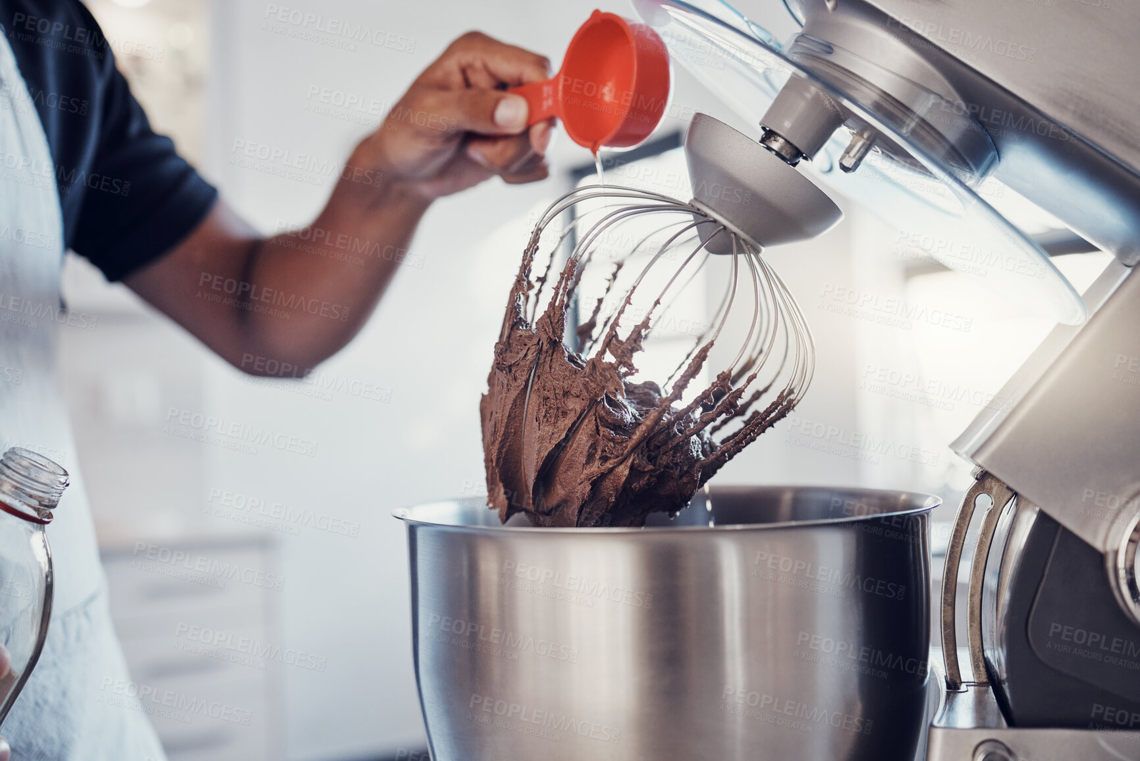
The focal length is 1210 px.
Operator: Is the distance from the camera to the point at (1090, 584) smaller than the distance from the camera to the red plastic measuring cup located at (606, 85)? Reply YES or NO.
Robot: YES
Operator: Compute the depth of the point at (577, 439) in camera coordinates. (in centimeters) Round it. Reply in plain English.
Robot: The point at (577, 439) has a depth from the camera of 54 centimeters.
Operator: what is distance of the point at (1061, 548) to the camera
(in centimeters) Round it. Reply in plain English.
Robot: The distance from the camera to the point at (1061, 548) is 42 centimeters.
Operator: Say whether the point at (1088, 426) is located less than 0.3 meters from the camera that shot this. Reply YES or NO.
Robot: NO
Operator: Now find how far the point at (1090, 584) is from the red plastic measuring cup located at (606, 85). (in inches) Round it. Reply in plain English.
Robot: In the real scene, the red plastic measuring cup located at (606, 85) and the point at (1090, 584) are separated by 11 inches, point to point.
